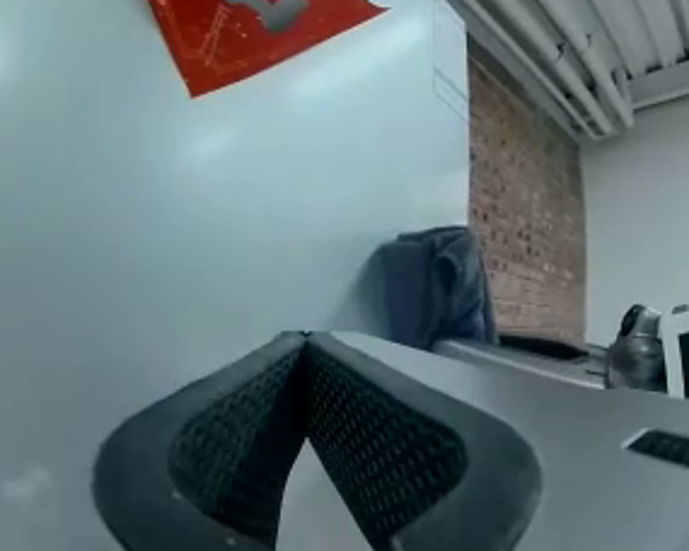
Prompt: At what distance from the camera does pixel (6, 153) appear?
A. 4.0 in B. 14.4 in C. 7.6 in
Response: A. 4.0 in

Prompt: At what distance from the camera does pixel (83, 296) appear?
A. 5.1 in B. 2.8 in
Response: A. 5.1 in

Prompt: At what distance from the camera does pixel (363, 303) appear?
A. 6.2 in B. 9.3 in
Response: B. 9.3 in

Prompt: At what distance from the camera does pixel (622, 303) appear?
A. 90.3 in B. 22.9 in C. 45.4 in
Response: A. 90.3 in

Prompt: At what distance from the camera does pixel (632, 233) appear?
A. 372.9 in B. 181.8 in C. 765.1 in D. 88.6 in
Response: D. 88.6 in

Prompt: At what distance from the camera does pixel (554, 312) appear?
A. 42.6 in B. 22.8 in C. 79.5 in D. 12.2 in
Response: C. 79.5 in

